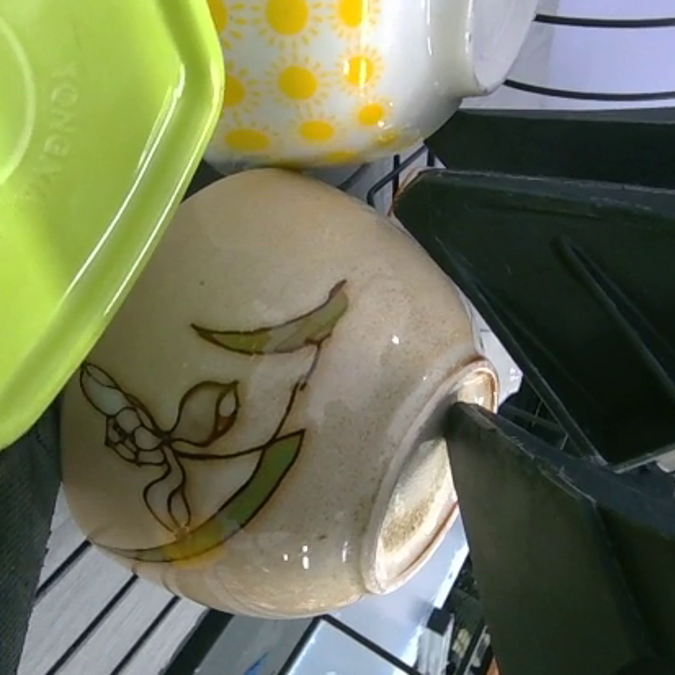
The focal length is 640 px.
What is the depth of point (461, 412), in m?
0.129
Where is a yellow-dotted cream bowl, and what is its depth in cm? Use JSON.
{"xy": [362, 35], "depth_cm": 12.7}
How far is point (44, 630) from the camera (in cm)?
10.9
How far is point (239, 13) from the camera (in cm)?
12.6
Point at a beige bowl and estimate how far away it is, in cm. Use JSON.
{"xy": [255, 456], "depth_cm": 11.4}
